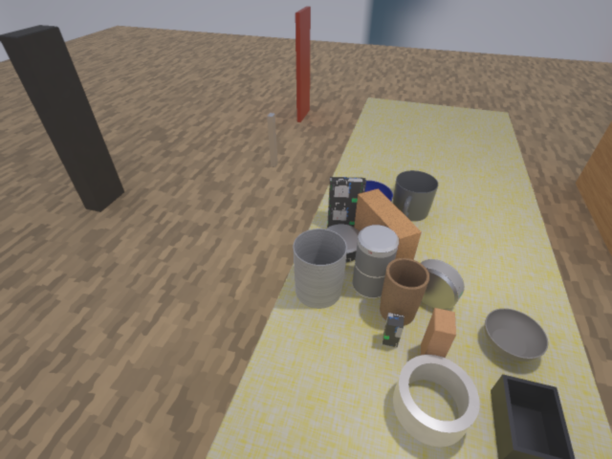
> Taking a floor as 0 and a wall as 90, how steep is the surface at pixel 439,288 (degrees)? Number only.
90
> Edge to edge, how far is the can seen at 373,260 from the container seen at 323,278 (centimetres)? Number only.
1.9
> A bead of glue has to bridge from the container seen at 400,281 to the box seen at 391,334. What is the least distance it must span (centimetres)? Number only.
1.7
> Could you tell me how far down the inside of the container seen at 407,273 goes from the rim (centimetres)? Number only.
9.3
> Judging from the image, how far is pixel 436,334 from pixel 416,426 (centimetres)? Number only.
11.7
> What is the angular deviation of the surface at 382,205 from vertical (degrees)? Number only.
90
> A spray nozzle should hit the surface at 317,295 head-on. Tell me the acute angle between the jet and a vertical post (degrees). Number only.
89
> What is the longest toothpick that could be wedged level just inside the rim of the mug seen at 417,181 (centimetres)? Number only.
8.8
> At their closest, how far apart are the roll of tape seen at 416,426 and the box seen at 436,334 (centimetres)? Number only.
0.7
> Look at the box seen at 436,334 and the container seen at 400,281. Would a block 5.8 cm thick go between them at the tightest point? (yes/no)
no
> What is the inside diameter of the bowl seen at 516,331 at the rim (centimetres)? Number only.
8.5
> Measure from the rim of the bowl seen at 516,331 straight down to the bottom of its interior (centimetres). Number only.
2.9
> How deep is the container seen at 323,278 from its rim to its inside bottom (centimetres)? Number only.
10.5
